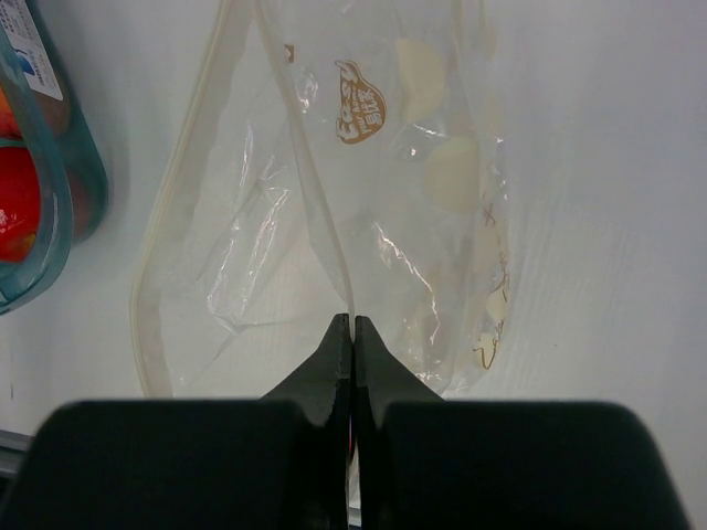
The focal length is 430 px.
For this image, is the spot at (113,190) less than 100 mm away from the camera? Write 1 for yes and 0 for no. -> 0
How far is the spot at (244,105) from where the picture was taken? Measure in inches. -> 12.3 in or so.
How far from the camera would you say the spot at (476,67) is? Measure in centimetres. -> Roughly 28.6 cm from the viewpoint.
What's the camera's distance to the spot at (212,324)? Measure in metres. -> The camera is 0.350 m from the spot at (212,324).
